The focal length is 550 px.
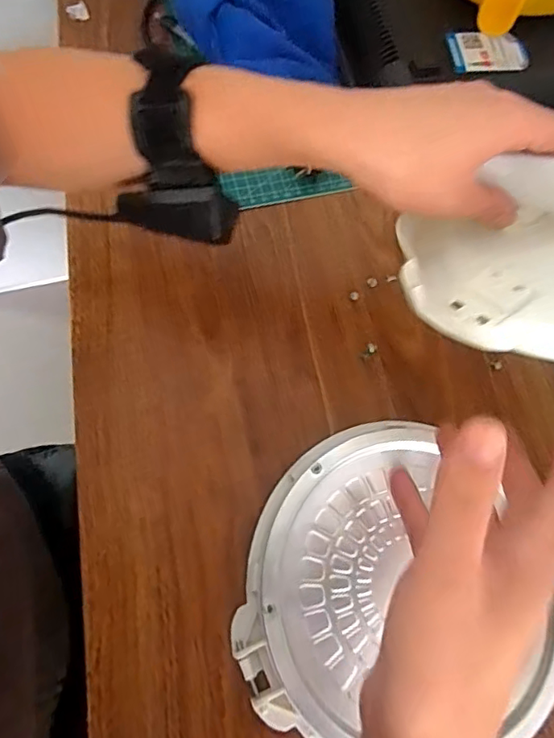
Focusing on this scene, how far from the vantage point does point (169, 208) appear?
31.9 centimetres

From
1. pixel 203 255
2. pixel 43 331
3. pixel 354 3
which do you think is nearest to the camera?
pixel 203 255

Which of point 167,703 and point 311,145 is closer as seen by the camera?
point 311,145

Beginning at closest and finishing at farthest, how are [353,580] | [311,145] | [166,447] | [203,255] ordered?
[311,145] → [353,580] → [166,447] → [203,255]

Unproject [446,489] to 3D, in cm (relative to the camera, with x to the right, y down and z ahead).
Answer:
(6.5, 4.4, 21.4)

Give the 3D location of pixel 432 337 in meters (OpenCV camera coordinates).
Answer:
(0.119, -0.026, 0.417)

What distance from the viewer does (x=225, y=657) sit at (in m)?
0.351

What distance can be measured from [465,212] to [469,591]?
0.202 m

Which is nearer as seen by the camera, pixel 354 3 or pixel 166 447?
pixel 166 447

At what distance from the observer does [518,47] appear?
0.435m

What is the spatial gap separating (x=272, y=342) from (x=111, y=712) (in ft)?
0.808

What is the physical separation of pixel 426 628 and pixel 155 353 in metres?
0.269

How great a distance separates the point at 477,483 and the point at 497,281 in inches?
5.25

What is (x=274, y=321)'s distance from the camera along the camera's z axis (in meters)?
0.419

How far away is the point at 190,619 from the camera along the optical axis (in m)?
0.358

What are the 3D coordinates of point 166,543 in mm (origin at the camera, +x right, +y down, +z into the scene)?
(-70, 108, 369)

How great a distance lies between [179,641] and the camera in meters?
0.356

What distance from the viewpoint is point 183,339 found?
41.3 centimetres

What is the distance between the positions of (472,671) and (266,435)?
8.35 inches

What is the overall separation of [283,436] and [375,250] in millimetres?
165

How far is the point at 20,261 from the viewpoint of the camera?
46.42 inches

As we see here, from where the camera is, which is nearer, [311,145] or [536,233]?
[311,145]

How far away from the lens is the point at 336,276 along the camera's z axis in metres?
0.426
